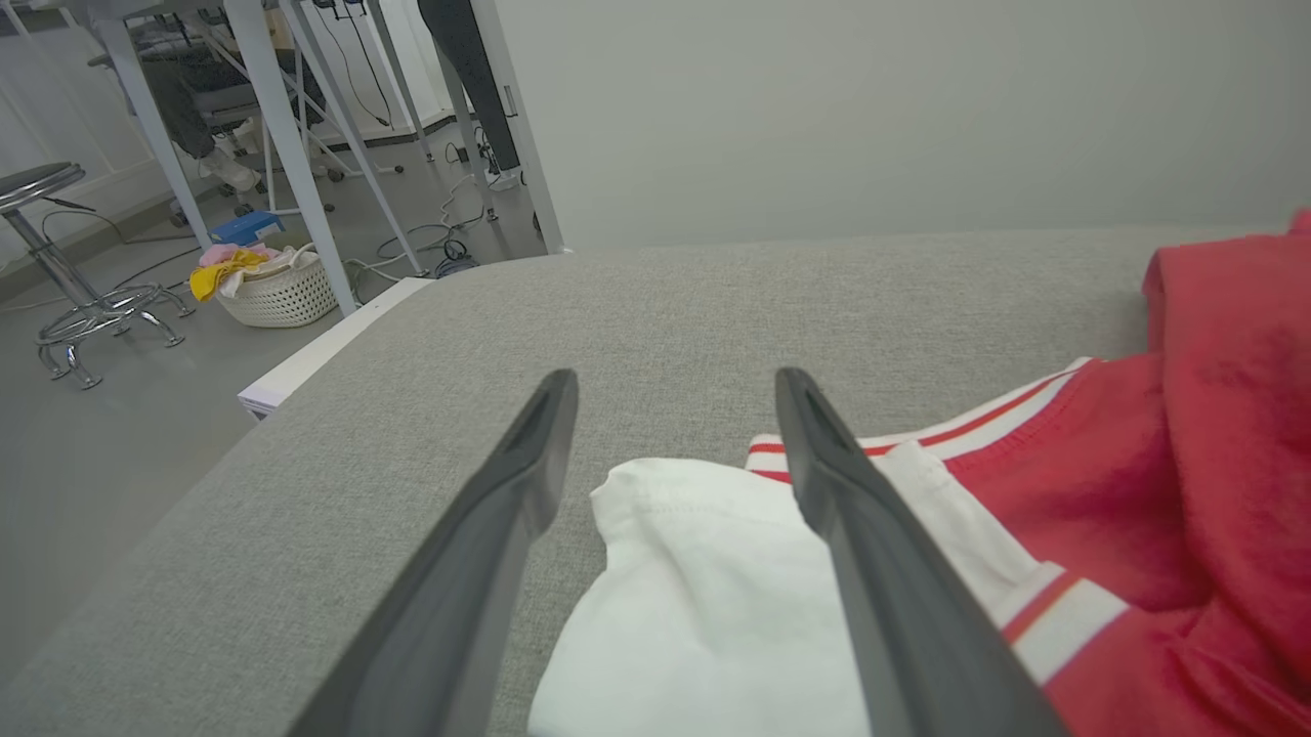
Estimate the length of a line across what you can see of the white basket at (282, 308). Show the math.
Physical size ≈ 12.8 cm
Endpoints: (266, 276), (291, 326)
Size in pixels = √((291 − 266)² + (326 − 276)²) = 56 px
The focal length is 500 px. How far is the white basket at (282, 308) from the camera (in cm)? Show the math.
Depth = focal length × physical size ÷ size in pixels = 500 × 12.8 ÷ 56 = 114.3 cm
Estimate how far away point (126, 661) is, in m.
0.19
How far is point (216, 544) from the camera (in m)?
0.23
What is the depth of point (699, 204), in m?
0.62
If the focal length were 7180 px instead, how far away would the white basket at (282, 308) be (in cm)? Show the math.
Depth = focal length × physical size ÷ size in pixels = 7180 × 12.8 ÷ 56 = 1641.1 cm
